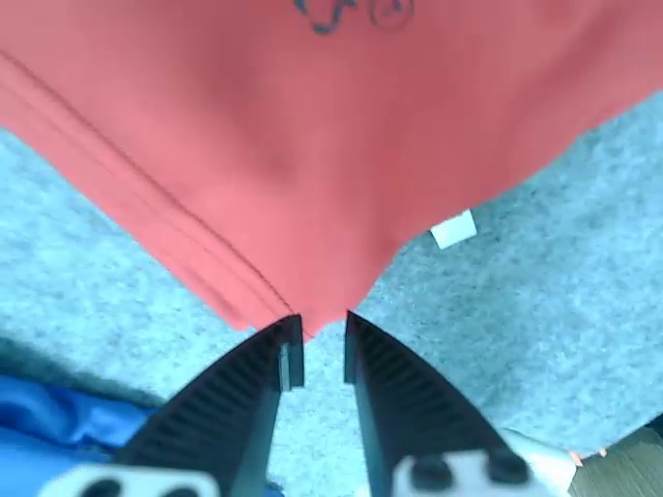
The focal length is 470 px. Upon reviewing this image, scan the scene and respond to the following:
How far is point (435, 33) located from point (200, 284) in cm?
11.4

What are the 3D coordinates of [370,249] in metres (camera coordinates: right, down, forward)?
(0.015, 0.000, 0.171)

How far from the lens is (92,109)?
0.437ft

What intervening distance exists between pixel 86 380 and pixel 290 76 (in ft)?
0.48

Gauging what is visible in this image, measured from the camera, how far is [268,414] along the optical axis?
4.17 inches

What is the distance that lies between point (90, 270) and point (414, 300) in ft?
0.40

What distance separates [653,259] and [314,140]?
148 millimetres

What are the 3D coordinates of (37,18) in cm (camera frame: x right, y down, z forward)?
(-7.5, -5.9, 11.9)

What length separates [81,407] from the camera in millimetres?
184

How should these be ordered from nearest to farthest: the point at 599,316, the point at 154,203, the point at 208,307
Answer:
the point at 154,203
the point at 208,307
the point at 599,316

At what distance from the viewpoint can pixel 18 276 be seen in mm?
161

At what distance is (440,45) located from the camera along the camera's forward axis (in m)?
0.13

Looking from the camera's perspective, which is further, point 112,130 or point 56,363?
point 56,363

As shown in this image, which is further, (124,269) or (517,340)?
(517,340)

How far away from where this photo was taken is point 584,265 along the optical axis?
187 millimetres

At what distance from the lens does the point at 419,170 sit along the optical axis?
155 millimetres

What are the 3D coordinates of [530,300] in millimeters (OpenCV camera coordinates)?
(83, 21, 194)

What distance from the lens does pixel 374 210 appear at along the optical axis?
0.16 metres

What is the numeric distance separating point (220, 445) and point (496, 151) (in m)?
0.12

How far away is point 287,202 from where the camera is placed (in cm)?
15.7

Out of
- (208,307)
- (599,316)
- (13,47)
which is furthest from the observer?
(599,316)

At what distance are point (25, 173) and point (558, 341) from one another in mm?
212

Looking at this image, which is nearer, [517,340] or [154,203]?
[154,203]
